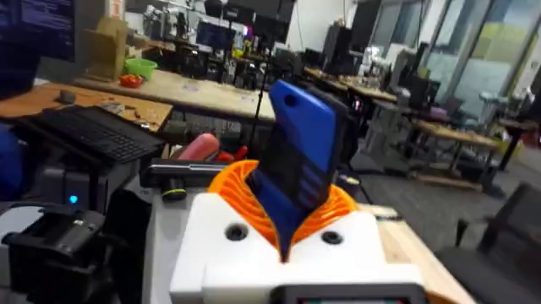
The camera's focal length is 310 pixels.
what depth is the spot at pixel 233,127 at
3.39m
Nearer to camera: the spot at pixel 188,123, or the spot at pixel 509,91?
the spot at pixel 188,123
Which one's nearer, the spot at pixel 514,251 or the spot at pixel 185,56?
the spot at pixel 514,251
